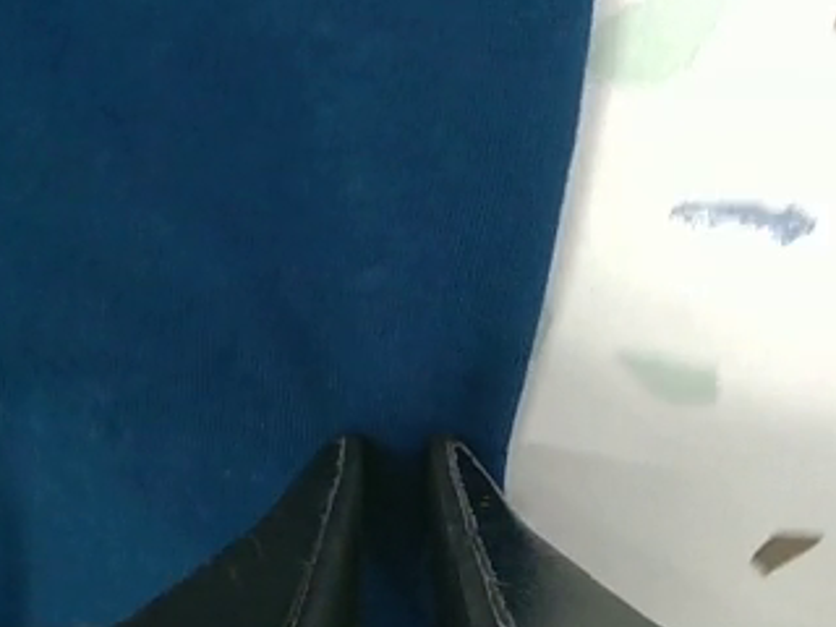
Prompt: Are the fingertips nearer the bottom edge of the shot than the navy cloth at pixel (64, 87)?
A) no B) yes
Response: B)

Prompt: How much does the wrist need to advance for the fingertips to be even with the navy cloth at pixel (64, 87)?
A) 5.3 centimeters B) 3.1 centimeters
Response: B)

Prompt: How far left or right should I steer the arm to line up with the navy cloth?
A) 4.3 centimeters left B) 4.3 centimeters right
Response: A)

